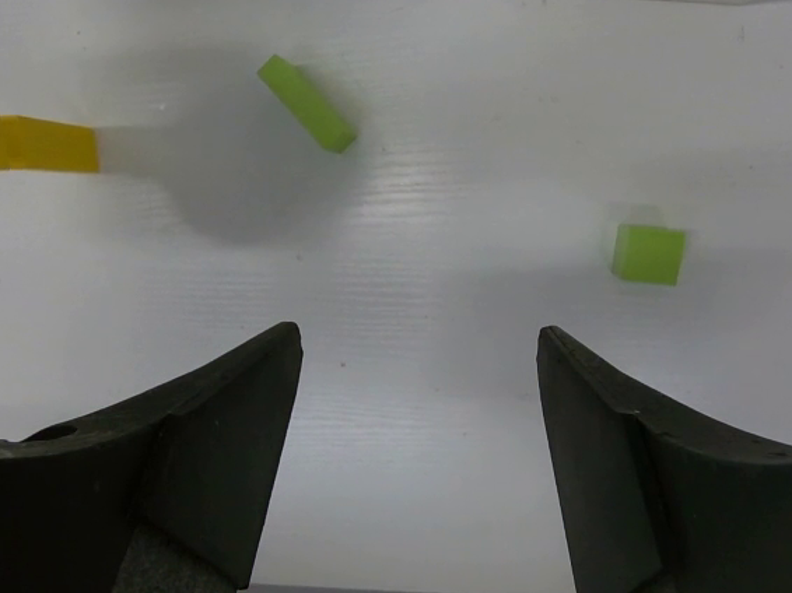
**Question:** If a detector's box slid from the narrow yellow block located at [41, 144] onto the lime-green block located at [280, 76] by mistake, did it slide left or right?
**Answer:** Right

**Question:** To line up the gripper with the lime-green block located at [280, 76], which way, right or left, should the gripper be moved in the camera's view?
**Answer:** Left

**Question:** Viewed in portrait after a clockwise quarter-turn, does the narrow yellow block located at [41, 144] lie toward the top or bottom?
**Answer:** Top

